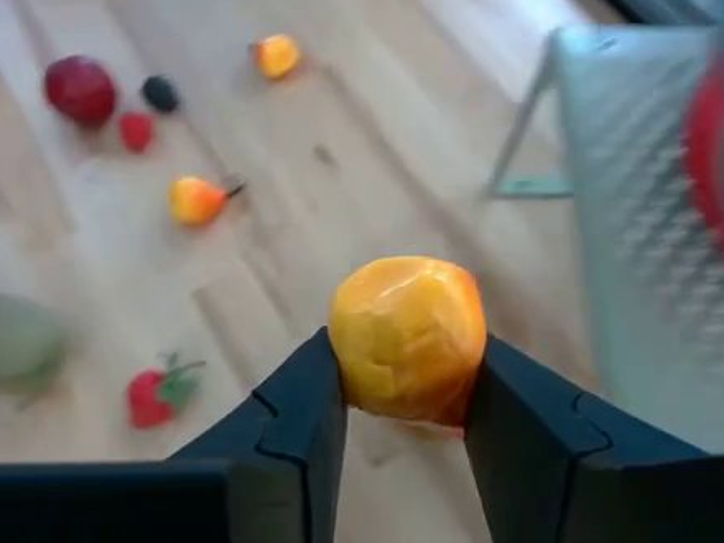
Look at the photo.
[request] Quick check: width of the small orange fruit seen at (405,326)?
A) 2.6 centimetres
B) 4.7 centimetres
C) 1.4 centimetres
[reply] A
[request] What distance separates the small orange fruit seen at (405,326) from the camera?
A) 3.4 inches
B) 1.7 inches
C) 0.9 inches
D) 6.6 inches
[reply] A
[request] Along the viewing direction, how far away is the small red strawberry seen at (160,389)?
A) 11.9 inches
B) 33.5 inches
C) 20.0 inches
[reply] A
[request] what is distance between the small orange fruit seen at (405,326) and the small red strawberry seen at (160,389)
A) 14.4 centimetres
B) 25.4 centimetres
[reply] B
